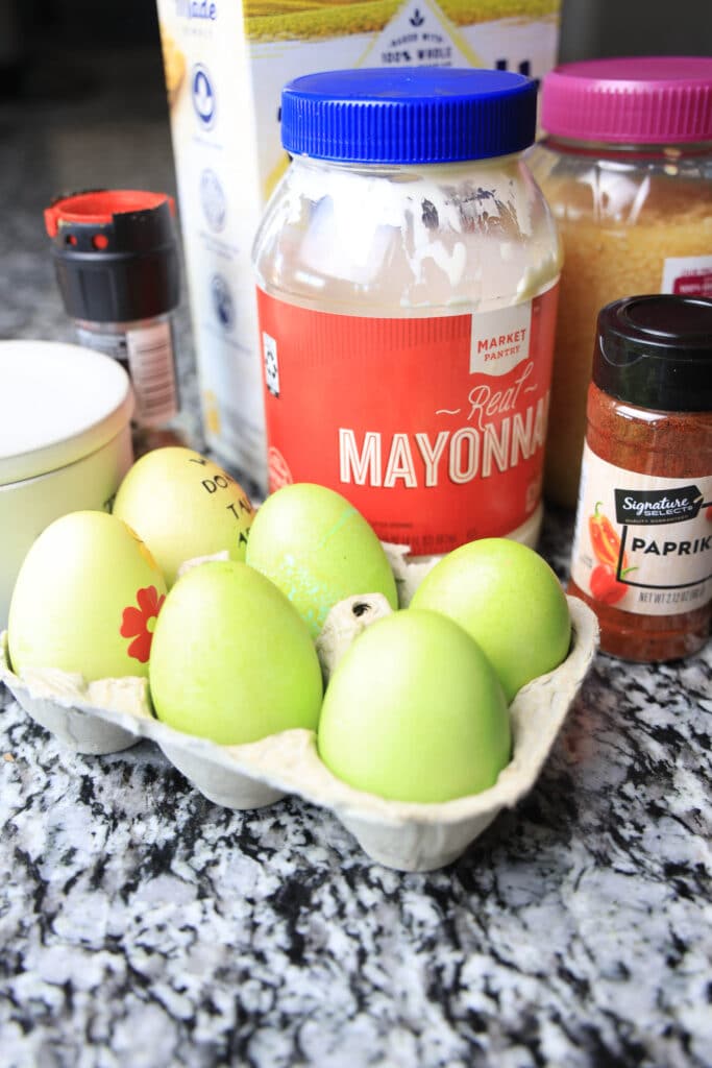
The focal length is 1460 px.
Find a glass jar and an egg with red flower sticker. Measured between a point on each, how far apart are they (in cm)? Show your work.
Glass jar: pixel (412, 304), depth ≈ 45.9 cm
Egg with red flower sticker: pixel (84, 599), depth ≈ 41.2 cm
Offset across the image ≈ 13.1 cm
Depth offset = 45.9 - 41.2 = 4.7 cm
Total distance = sqrt(offset across the image^2 + depth offset^2) = sqrt(13.1^2 + 4.7^2) = 13.9 cm
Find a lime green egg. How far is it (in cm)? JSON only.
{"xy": [318, 551], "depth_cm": 43.5}
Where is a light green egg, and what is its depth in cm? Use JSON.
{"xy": [414, 711], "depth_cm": 37.3}
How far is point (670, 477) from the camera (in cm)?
44.1
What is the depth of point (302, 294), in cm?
47.7
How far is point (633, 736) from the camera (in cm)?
45.2
